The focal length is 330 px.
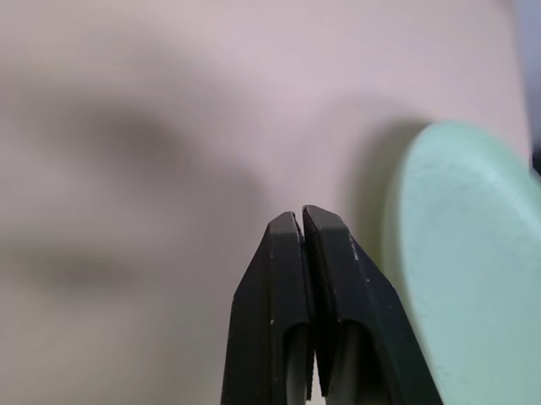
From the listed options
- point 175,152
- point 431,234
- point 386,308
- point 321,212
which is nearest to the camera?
point 386,308

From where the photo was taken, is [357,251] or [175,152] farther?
[175,152]

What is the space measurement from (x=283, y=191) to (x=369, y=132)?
0.076 meters

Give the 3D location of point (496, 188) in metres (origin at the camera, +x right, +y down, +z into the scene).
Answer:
(0.165, -0.010, 0.236)

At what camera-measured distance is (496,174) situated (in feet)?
0.774

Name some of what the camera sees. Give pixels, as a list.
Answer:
- green plate [460,278]

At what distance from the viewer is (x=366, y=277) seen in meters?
0.065

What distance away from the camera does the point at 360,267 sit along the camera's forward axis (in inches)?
2.63

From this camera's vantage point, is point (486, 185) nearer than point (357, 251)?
No

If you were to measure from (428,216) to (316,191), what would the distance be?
7.0 centimetres

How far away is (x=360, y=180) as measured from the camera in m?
0.173

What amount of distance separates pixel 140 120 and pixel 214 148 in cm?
3.0

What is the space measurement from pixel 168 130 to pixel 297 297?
0.304ft

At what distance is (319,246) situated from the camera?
7.2cm

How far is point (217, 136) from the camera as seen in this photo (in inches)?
5.52

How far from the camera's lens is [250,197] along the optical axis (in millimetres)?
139

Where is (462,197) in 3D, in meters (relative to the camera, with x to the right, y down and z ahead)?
(0.125, -0.003, 0.211)

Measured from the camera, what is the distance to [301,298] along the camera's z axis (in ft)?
0.203
